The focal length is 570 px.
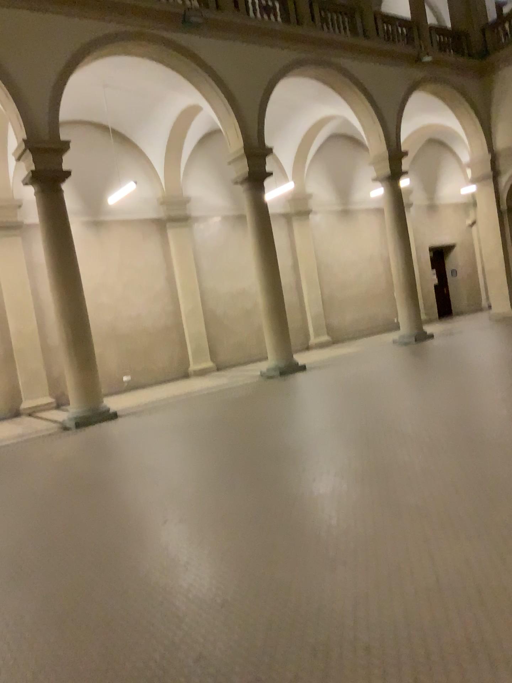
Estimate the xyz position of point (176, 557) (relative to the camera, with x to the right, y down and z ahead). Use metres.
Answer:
(-0.49, 1.39, 3.54)

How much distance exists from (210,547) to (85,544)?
3.26 ft

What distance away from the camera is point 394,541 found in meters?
3.30

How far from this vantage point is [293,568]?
3.15m

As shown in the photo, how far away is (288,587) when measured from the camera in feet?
9.68

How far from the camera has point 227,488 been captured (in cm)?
478

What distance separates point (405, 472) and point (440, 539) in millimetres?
1224

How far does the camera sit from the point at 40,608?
3.13m

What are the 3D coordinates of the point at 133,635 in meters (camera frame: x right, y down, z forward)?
(-0.58, 1.44, 2.71)

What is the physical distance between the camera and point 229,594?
296cm

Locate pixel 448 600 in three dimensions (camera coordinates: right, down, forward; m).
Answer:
(0.89, 1.22, 2.60)

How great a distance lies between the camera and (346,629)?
249 centimetres

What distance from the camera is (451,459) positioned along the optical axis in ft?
15.0

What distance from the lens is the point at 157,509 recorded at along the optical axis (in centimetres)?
454
